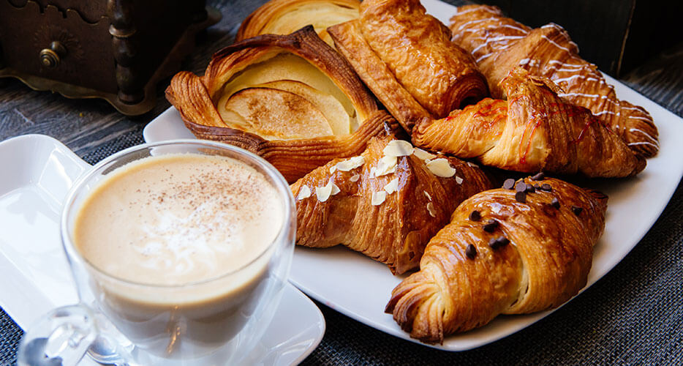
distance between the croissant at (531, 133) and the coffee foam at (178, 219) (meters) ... 0.190
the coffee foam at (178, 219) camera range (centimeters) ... 40.5
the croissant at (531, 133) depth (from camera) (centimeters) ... 49.6
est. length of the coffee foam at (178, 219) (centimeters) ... 8.6
